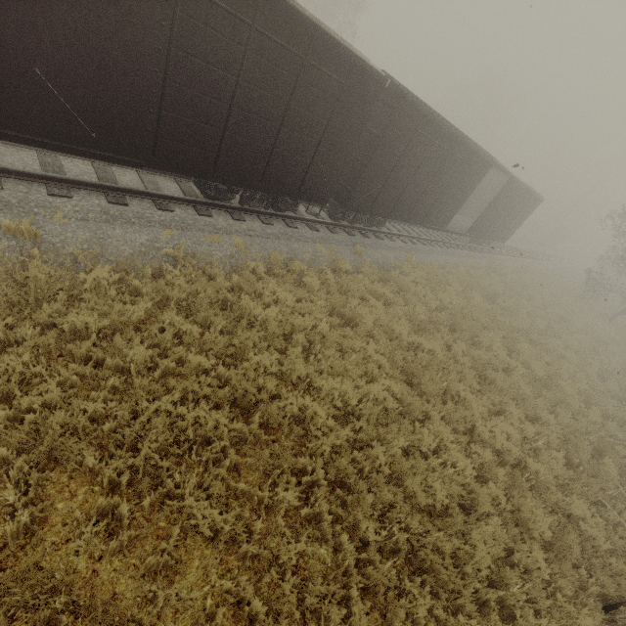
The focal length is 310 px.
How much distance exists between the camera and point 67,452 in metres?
3.60

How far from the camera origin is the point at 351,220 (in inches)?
452

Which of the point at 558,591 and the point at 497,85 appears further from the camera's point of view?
the point at 497,85

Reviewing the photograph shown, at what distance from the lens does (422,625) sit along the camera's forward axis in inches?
158

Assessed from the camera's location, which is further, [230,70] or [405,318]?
[405,318]

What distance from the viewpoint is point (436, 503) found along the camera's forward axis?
5352 mm

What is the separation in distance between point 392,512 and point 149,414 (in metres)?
4.03

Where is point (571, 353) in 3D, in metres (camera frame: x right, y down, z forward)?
(11.75, 1.84, 14.21)

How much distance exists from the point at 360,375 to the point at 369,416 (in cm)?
111

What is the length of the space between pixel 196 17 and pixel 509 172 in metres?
15.6

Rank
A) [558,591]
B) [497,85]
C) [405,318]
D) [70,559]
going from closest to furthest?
1. [70,559]
2. [558,591]
3. [405,318]
4. [497,85]

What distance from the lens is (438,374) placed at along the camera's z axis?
27.3ft

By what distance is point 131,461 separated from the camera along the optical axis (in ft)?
12.1

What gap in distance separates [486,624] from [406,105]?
1144 centimetres

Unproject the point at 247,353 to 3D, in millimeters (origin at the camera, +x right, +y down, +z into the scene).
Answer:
(-1238, 773, 5957)

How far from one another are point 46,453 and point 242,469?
240 centimetres

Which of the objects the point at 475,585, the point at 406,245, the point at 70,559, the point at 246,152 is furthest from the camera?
the point at 406,245

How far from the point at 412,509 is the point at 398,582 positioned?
1.02 metres

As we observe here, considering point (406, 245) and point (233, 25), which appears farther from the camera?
point (406, 245)

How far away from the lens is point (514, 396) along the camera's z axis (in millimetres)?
9562

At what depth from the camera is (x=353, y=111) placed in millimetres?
8367

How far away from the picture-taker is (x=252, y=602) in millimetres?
3422
